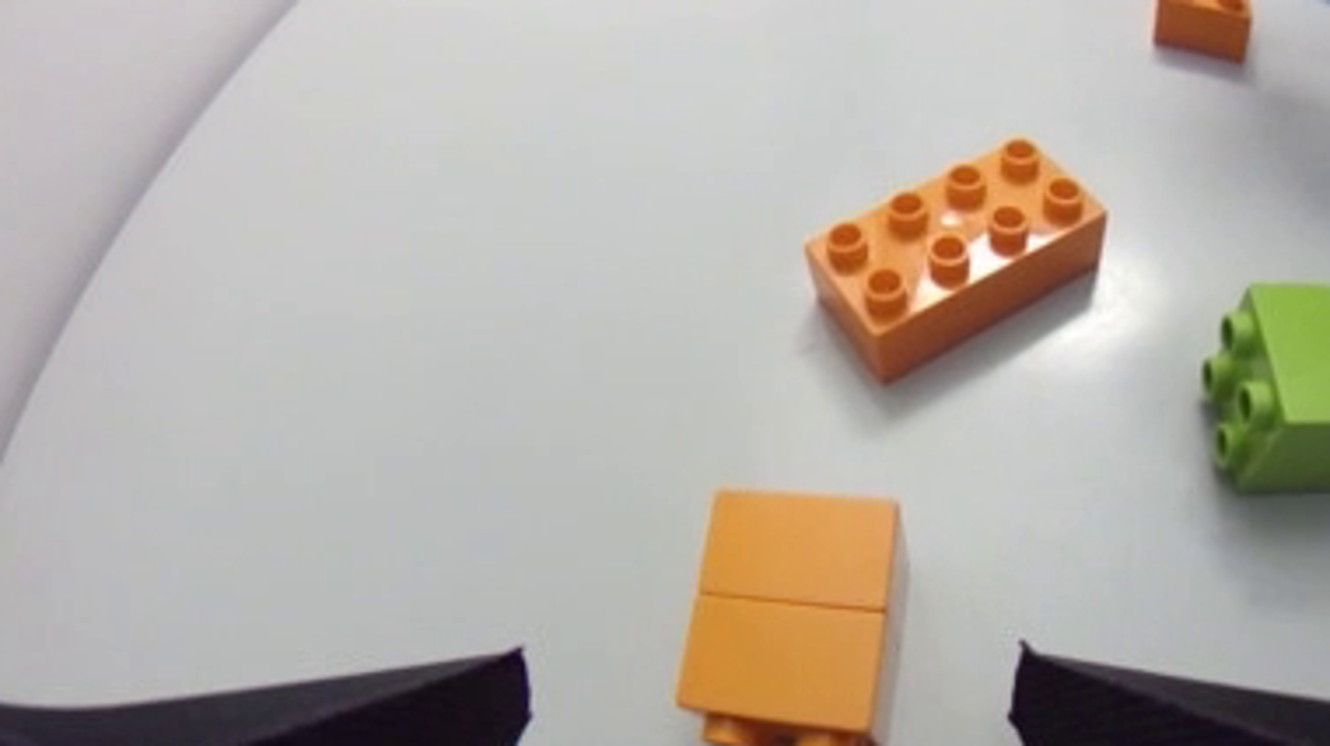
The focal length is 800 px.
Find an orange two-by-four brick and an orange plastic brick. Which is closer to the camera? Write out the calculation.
Orange two-by-four brick: at (782, 667), depth ≈ 12.0 cm
Orange plastic brick: at (978, 239), depth ≈ 16.3 cm
Comparison: 12.0 < 16.3
Closer to the camera: orange two-by-four brick
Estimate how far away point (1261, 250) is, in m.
0.167
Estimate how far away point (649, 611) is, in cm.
16.3
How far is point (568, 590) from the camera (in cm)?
16.9
